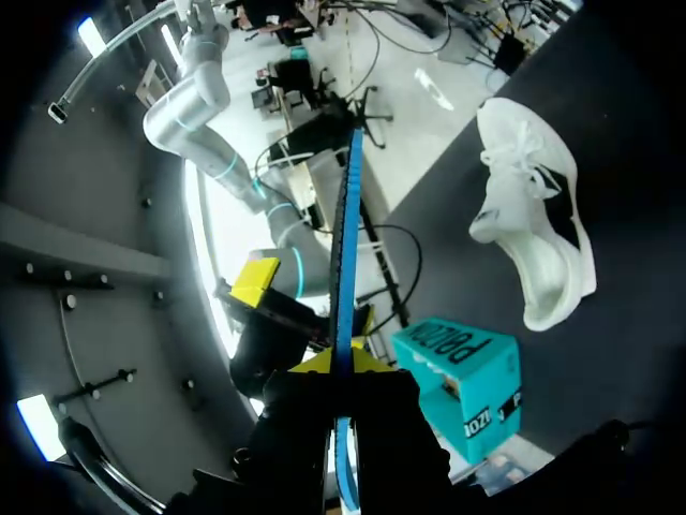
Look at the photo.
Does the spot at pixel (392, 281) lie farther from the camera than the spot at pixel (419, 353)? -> yes
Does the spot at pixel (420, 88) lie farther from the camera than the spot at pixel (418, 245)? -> yes
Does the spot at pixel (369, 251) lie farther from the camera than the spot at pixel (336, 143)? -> yes
